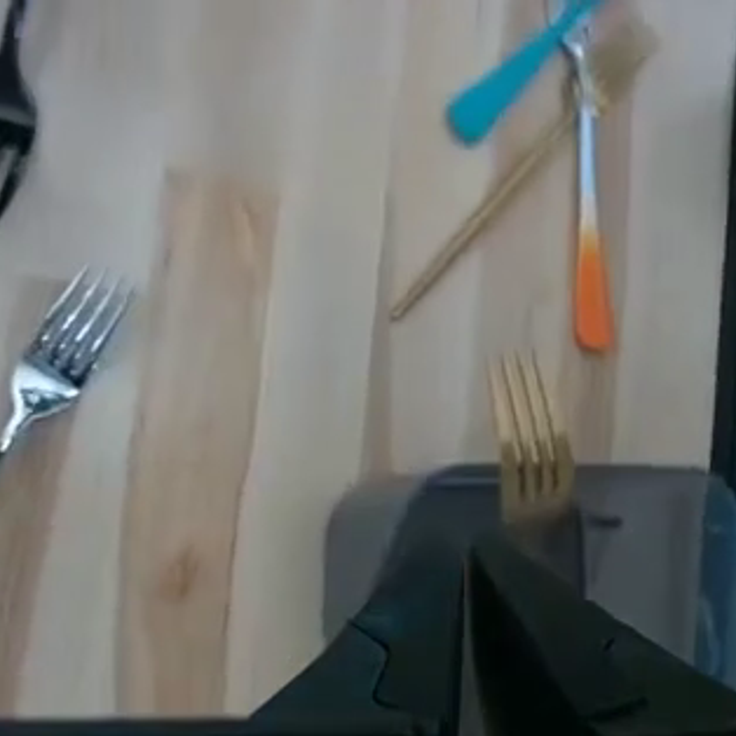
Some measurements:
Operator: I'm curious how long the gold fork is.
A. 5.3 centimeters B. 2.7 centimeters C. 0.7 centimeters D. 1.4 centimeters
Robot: A.
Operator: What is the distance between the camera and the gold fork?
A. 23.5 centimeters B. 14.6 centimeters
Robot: A.
